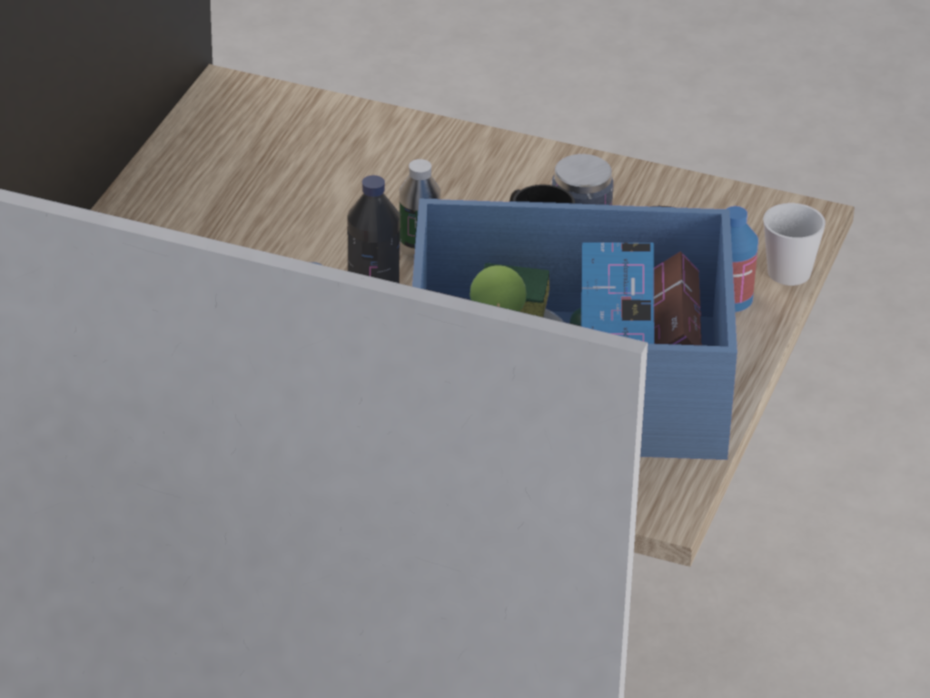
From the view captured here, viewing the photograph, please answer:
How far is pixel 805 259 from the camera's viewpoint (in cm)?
411.1

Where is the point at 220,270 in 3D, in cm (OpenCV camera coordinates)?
(-26.0, -8.4, 328.7)

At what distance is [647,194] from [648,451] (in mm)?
570

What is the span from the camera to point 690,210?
398.0 centimetres

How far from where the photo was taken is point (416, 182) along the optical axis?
4.116 meters

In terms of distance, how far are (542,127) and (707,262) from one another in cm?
164.8

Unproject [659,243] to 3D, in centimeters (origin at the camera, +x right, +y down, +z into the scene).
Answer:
(25.3, -13.7, 400.7)

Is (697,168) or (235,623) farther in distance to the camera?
(697,168)

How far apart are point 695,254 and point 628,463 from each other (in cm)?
82.3

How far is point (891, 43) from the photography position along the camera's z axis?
5885 millimetres

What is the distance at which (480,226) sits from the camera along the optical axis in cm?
400.1

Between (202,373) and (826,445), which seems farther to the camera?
(826,445)

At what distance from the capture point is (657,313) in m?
3.914

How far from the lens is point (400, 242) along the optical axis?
4.182 m

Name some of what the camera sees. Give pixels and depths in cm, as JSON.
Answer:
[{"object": "box", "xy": [618, 289], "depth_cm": 384.2}, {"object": "cup", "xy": [792, 242], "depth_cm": 408.4}]

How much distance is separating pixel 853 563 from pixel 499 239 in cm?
100.4

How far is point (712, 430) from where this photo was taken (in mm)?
3823
